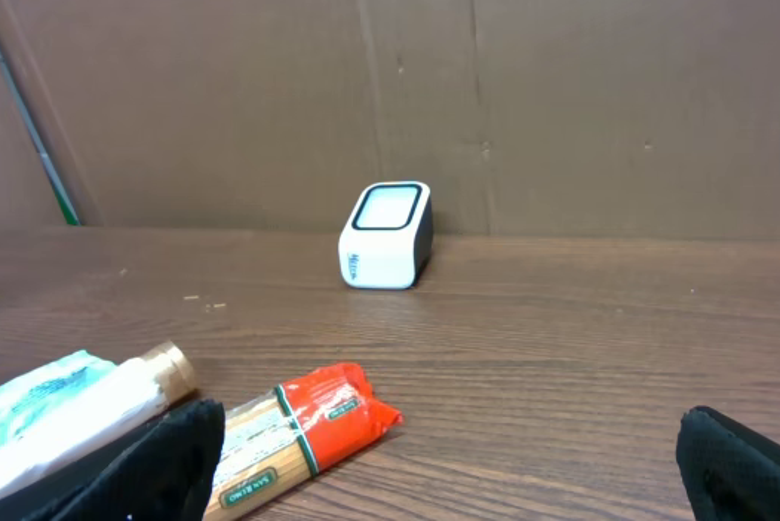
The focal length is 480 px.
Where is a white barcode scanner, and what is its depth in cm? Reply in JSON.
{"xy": [387, 230], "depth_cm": 53.8}
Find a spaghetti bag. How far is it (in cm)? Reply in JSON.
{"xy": [304, 425], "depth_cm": 31.5}
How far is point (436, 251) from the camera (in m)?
0.630
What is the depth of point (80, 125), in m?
0.842
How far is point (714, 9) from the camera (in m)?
0.475
